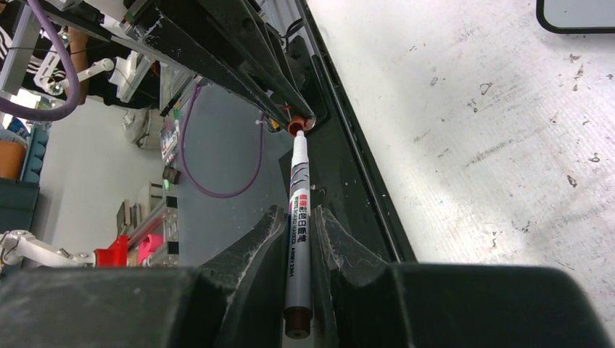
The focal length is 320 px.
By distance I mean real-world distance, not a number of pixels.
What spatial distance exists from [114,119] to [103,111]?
0.11 m

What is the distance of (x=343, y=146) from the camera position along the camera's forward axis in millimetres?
448

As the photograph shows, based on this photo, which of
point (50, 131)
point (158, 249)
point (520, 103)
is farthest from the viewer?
point (50, 131)

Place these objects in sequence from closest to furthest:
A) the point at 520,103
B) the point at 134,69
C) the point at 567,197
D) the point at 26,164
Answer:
1. the point at 567,197
2. the point at 520,103
3. the point at 134,69
4. the point at 26,164

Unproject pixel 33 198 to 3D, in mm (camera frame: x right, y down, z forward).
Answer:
(-1728, 158, 1977)

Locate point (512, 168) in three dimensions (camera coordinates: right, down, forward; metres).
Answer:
(0.196, -0.005, 0.295)

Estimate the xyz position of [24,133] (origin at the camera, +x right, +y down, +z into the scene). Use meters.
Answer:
(-2.065, -0.298, 2.284)

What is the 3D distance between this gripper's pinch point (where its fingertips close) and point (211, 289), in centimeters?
11.3

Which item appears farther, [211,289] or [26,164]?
[26,164]

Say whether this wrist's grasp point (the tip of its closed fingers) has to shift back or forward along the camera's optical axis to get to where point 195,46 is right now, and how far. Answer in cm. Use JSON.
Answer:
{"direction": "forward", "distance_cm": 4.5}

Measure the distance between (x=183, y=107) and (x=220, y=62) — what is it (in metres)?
0.75

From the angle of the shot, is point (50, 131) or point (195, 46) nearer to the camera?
point (195, 46)

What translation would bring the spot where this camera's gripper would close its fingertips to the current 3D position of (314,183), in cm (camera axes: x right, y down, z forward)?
(1.7, -0.4, 32.2)

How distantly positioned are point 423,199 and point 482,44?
181 millimetres

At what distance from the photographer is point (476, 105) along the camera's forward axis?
33.1 centimetres

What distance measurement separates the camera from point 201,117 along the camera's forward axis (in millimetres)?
814

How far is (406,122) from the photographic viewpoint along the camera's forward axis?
386 millimetres

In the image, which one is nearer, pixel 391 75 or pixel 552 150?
pixel 552 150

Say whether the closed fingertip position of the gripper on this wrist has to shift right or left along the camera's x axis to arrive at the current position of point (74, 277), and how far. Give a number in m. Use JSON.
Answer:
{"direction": "left", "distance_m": 0.020}

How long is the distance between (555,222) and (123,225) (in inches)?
97.31

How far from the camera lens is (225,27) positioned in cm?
19.6

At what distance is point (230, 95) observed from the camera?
0.72 meters

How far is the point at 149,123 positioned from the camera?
2.61m

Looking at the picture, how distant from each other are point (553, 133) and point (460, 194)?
9.6 centimetres

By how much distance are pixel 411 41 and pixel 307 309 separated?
0.40 metres

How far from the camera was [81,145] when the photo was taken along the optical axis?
8.005 feet

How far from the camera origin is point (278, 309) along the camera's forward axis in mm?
95
